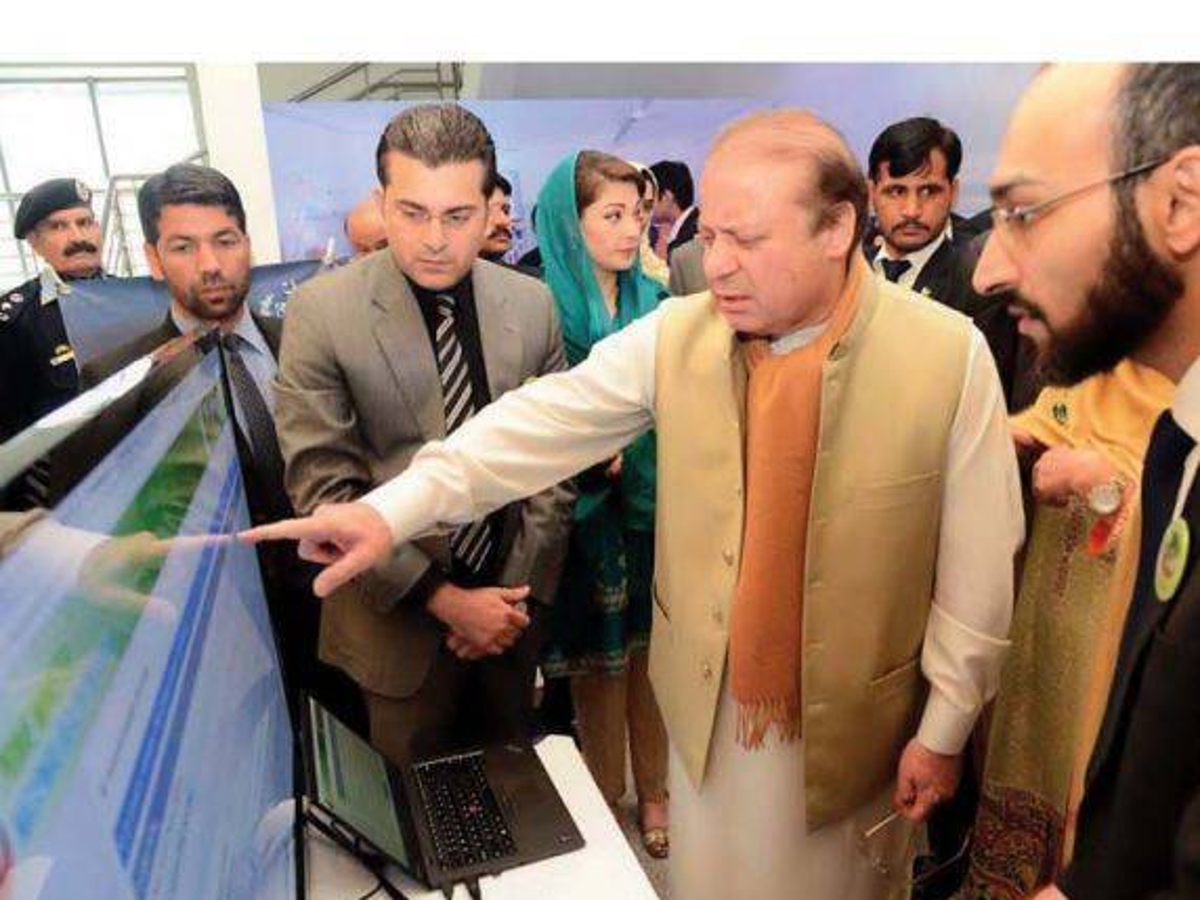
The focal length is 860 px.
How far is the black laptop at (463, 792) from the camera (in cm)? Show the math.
Edge pixels: (305, 780), (583, 837)
Real span ≈ 32.9 cm
Span in pixels = √((583 - 305)² + (837 - 780)²) = 284 px
Depth = focal length · real span / span in pixels = 860 · 32.9 / 284 = 99.6 cm
